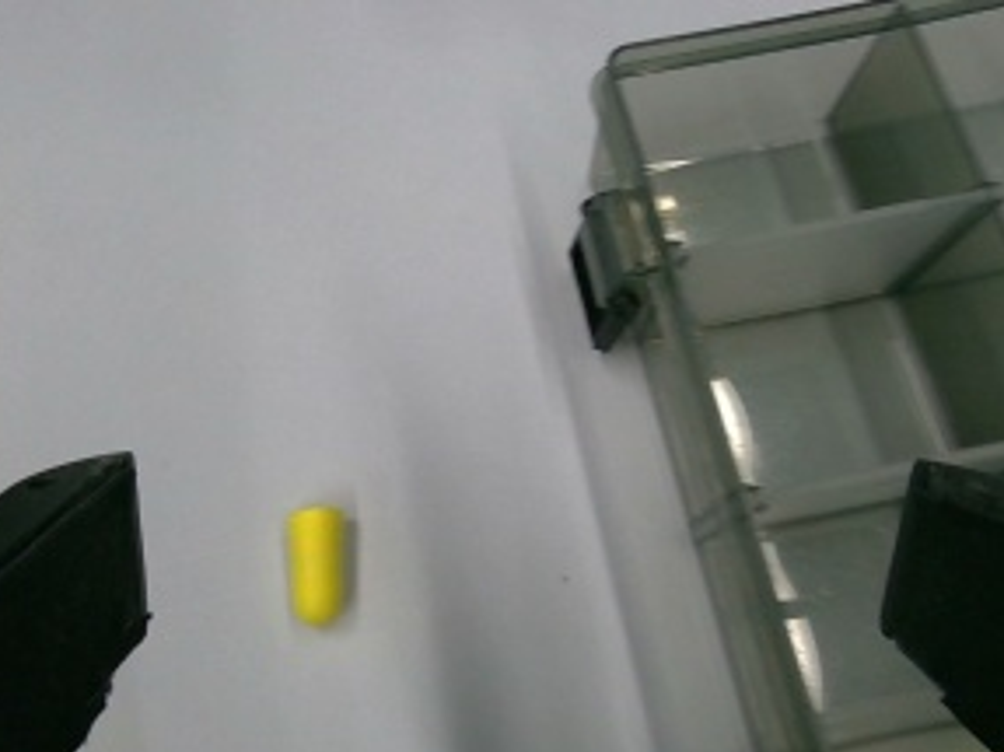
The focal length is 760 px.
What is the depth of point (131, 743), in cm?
16.4
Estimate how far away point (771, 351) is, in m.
0.180
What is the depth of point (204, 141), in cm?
21.0
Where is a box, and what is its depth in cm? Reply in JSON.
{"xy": [746, 264], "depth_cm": 15.2}
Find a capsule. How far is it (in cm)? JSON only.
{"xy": [320, 564], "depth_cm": 16.3}
